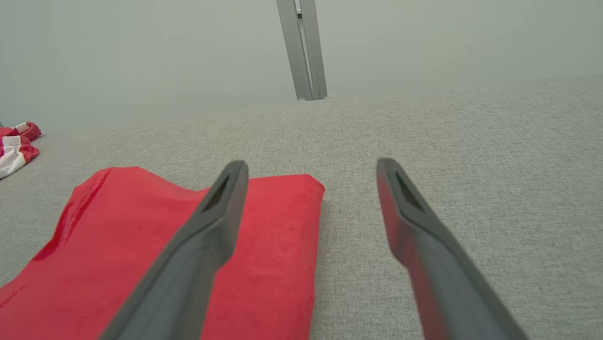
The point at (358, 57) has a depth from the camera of 68 centimetres.
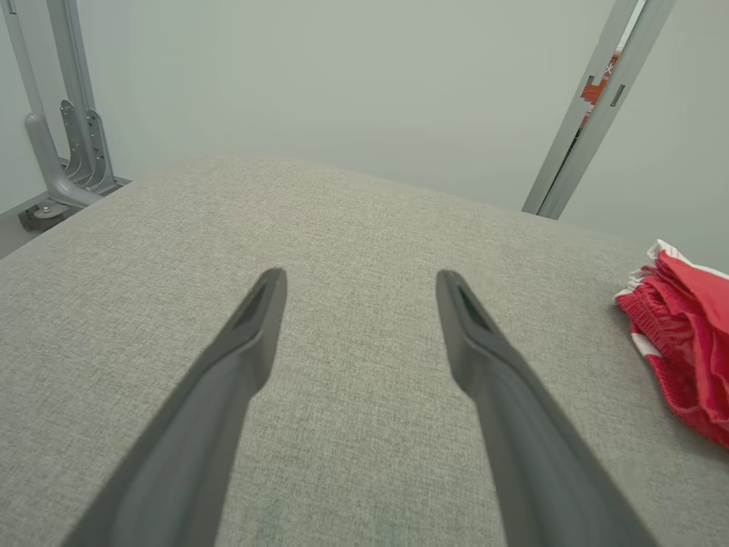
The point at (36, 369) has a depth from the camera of 19 centimetres.
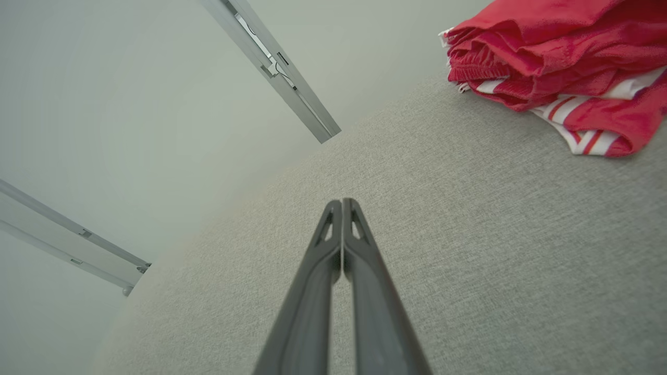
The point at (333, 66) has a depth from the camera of 64 centimetres.
